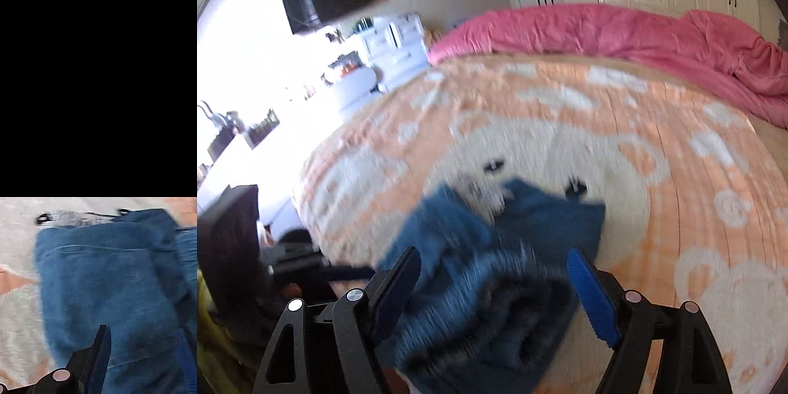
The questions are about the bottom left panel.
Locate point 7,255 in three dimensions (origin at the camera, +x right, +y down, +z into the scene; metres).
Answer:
(-0.099, -0.040, 0.227)

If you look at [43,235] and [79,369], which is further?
[43,235]

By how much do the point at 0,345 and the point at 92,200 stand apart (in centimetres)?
25.2

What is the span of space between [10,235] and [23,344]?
0.467ft

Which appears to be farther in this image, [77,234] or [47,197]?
[47,197]

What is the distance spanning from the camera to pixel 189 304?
162 millimetres

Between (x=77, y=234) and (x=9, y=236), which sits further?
(x=9, y=236)

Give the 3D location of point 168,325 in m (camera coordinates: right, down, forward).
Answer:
(0.046, 0.021, 0.147)

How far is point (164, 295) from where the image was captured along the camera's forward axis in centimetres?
15.9

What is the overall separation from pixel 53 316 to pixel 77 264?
44 millimetres

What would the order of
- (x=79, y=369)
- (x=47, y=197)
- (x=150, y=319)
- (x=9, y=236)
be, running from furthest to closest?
(x=47, y=197)
(x=9, y=236)
(x=150, y=319)
(x=79, y=369)

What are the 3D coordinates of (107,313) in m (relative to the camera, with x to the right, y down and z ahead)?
(0.006, 0.013, 0.157)

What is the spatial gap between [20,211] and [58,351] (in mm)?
217

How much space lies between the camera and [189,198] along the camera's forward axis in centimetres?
38.2

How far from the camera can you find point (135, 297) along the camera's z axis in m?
0.158

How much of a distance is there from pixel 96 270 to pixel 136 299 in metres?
0.037

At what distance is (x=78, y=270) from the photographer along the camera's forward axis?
0.171 metres

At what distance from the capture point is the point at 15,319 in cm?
18.1

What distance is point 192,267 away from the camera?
16.3 cm

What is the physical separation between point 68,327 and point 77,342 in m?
0.012

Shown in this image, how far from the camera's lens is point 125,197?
34.9cm

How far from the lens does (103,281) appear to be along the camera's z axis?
0.548ft

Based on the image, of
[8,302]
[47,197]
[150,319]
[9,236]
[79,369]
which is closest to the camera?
[79,369]
